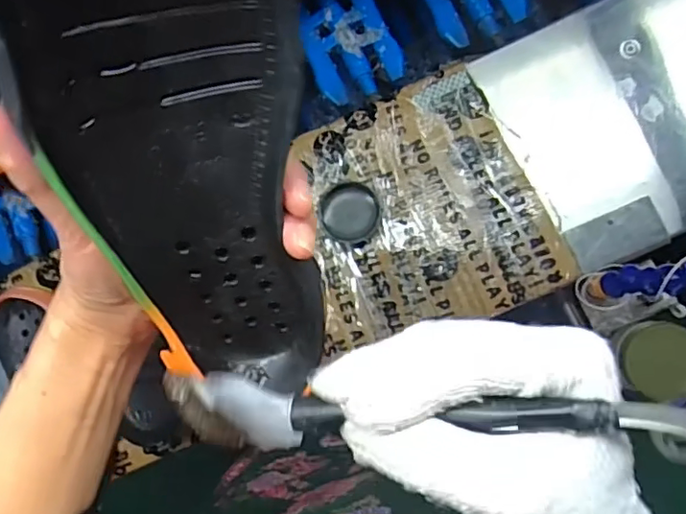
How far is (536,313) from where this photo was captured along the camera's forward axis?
754mm

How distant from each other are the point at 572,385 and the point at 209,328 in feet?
0.525

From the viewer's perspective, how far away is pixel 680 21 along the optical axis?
1.188 metres

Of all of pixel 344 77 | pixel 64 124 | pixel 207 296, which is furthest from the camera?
pixel 344 77

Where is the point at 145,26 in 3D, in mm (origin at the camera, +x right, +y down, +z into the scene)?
(-63, -74, 180)

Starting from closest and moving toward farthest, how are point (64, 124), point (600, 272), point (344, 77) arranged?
point (64, 124) → point (600, 272) → point (344, 77)

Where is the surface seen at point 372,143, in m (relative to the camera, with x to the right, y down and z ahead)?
(0.030, -0.115, 0.577)

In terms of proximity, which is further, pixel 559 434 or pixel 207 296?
pixel 207 296

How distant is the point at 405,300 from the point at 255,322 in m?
0.305

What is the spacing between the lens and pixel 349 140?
57.9 cm

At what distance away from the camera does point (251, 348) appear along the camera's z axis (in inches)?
11.41

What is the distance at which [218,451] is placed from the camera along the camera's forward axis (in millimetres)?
621

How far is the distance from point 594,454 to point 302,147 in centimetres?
43.5

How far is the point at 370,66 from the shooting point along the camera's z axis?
0.626 m

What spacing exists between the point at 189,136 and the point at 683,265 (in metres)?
0.406

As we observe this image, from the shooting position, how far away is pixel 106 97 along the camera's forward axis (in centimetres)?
19.2

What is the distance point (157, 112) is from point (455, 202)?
1.334ft

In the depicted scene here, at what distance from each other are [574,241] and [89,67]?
0.483 m

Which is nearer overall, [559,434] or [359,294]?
[559,434]

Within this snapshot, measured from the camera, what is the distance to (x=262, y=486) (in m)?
0.528

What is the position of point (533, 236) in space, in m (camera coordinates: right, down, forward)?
(0.183, -0.020, 0.556)

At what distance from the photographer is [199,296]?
258 millimetres

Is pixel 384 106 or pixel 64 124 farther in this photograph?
pixel 384 106
